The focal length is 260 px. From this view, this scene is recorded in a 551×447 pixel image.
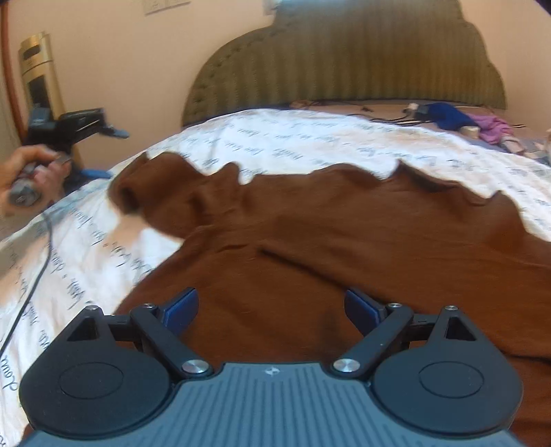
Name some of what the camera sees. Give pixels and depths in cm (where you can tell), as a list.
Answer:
- green padded headboard (344,62): 83.6 cm
- black cable (34,286)
- white script-printed duvet (310,137): 41.0 cm
- brown knit sweater (344,248): 21.7 cm

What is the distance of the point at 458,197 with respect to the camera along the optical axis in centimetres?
24.2

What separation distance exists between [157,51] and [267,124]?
0.617 meters

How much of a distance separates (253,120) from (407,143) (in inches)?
12.21

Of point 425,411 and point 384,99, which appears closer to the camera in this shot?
point 425,411

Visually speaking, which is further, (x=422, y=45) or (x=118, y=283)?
(x=422, y=45)

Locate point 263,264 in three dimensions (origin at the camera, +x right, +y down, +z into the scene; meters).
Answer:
(-0.007, 0.028, 0.214)

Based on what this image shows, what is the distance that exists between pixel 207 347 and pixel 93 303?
128mm

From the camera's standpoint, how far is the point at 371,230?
231 mm

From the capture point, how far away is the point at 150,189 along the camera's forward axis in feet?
0.888

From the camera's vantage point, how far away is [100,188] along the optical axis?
36.6 centimetres

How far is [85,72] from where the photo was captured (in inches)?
24.14

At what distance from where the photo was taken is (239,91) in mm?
827

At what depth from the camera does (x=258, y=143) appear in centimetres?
42.4

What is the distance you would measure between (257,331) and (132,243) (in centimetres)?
17.6

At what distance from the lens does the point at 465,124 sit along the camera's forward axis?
0.621 meters

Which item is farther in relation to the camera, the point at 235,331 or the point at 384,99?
the point at 384,99

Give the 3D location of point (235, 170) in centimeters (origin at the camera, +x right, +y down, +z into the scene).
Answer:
(-4.4, -7.4, 30.4)
